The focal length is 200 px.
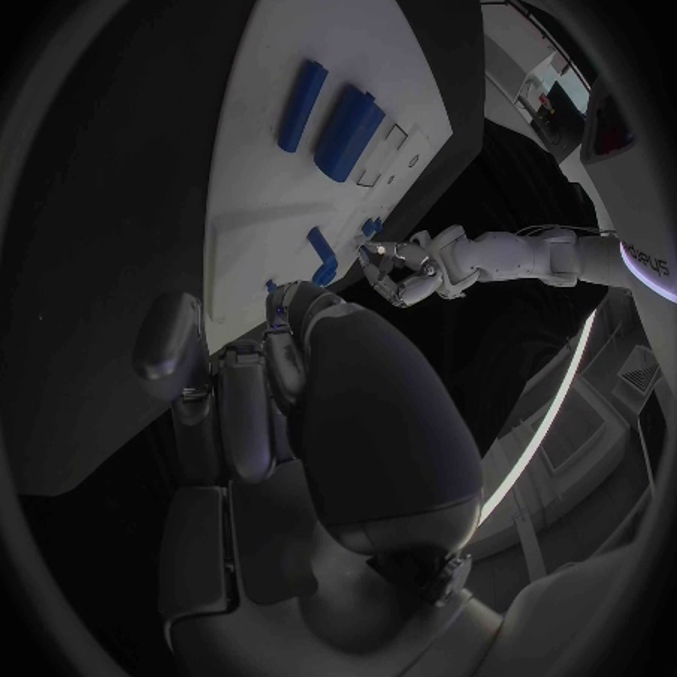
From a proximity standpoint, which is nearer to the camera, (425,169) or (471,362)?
(425,169)

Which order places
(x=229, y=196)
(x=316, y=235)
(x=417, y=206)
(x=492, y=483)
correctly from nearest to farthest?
(x=229, y=196)
(x=316, y=235)
(x=417, y=206)
(x=492, y=483)

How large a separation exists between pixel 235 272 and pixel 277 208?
0.060 metres

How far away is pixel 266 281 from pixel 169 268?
0.411 ft

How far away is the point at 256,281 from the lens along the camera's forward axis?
0.210 meters

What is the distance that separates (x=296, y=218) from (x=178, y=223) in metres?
0.110

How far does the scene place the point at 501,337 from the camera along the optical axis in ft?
2.929

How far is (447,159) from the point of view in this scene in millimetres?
352

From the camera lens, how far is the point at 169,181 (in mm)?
70

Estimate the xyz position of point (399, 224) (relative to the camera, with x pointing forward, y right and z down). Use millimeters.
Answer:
(549, 184, -269)

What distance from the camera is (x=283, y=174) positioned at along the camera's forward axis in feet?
0.424

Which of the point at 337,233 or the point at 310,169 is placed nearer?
the point at 310,169

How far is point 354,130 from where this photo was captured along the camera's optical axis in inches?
4.29

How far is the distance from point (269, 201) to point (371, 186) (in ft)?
0.412

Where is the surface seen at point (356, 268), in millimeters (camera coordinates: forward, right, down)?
(592, 55, -169)

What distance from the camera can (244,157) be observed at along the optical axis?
0.095m

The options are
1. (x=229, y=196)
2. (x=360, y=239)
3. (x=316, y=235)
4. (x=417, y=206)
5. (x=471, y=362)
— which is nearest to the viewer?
(x=229, y=196)

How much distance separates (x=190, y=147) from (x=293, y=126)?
2.25 inches

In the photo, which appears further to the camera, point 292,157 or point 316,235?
point 316,235

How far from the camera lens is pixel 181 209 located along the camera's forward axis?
88 millimetres

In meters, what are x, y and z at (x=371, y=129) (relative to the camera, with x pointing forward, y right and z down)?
(0.113, 0.025, -0.119)

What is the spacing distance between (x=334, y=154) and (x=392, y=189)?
0.212 meters

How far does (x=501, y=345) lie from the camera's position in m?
0.900
